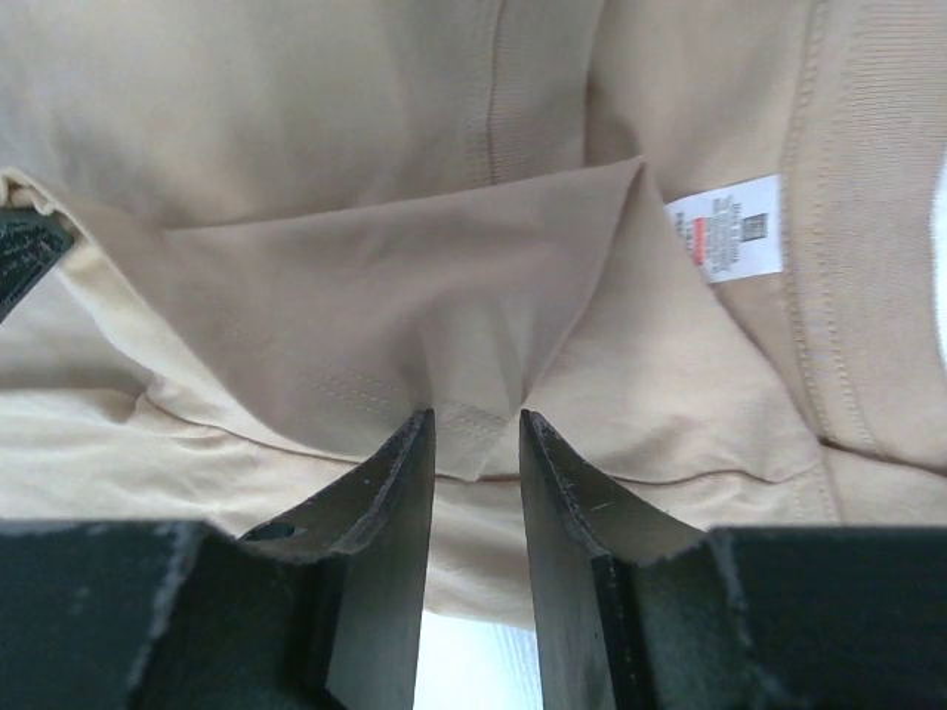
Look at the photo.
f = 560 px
**Give your best guess for how wide the white label at (728, 225) is.
(A) 0.01 m
(B) 0.02 m**
(B) 0.02 m

**Need the farther of the tan cloth at (341, 232) and the white label at (728, 225) from the camera.
(A) the white label
(B) the tan cloth**
(B) the tan cloth

